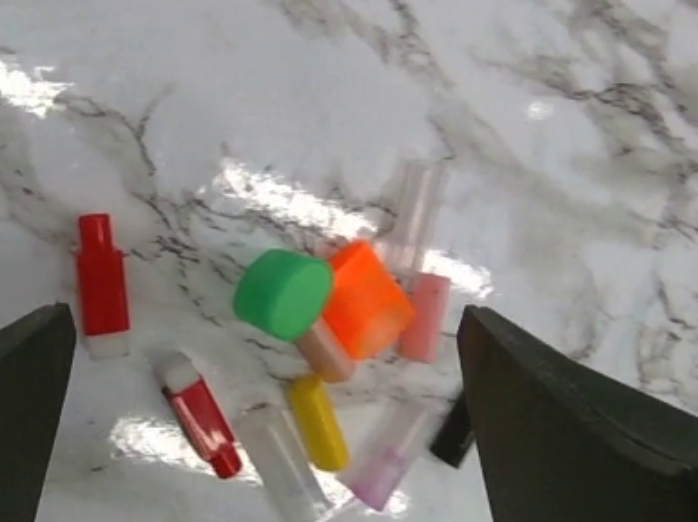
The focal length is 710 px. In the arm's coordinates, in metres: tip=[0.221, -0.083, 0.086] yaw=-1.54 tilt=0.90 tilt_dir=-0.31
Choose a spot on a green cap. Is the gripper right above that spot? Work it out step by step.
Green cap: at (285, 287)
Spot straight below the gripper: (179, 288)
Error right in the picture ≈ 0.023 m
Error up in the picture ≈ 0.002 m
Picture right, in the arm's axes = (cos(yaw), sin(yaw)) = (cos(-1.54), sin(-1.54)) = (0.031, -1.000)
Picture up, in the arm's axes = (-sin(yaw), cos(yaw)) = (1.000, 0.031)
Move = error right * picture right + error up * picture up = 0.023 * (0.031, -1.000) + 0.002 * (1.000, 0.031) = (0.003, -0.023) m
New position = tip + move = (0.221, -0.083) + (0.003, -0.023) = (0.224, -0.106) m
Distance to move = sqrt(0.003^2 + (-0.023)^2) = 0.023 m
Lined up (within 0.02 m)? 0.023 >= 0.02, so no
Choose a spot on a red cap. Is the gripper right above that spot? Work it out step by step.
Red cap: at (100, 260)
Spot straight below the gripper: (179, 288)
Error right in the picture ≈ -0.024 m
Error up in the picture ≈ 0.010 m
Picture right, in the arm's axes = (cos(yaw), sin(yaw)) = (cos(-1.54), sin(-1.54)) = (0.031, -1.000)
Picture up, in the arm's axes = (-sin(yaw), cos(yaw)) = (1.000, 0.031)
Move = error right * picture right + error up * picture up = -0.024 * (0.031, -1.000) + 0.010 * (1.000, 0.031) = (0.009, 0.024) m
New position = tip + move = (0.221, -0.083) + (0.009, 0.024) = (0.230, -0.059) m
Distance to move = sqrt(0.009^2 + 0.024^2) = 0.026 m
Lined up (within 0.02 m)? 0.026 >= 0.02, so no
